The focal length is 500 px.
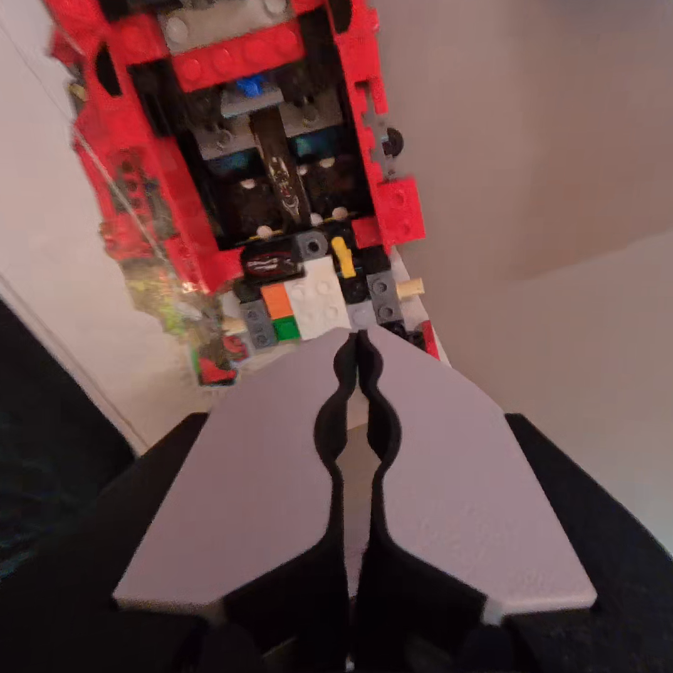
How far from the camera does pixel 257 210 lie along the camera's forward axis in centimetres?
15.0

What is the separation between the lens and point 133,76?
0.401 ft

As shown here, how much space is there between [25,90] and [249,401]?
0.118 meters

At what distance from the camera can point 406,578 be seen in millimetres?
67

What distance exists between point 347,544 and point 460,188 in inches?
6.14

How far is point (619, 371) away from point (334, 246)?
4.35 inches

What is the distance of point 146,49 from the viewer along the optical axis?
11.8cm

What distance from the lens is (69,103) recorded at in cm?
15.1

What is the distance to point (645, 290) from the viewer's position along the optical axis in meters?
0.158

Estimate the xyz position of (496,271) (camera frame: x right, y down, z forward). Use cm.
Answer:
(5.2, -2.0, 16.0)

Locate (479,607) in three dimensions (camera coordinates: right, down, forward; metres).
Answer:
(0.018, 0.034, 0.061)

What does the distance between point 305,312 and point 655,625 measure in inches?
4.45

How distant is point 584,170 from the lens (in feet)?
0.476

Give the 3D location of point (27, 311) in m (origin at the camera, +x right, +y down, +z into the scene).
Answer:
(-0.105, -0.008, 0.181)

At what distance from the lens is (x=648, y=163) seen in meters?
0.142

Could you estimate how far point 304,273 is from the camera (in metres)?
0.145
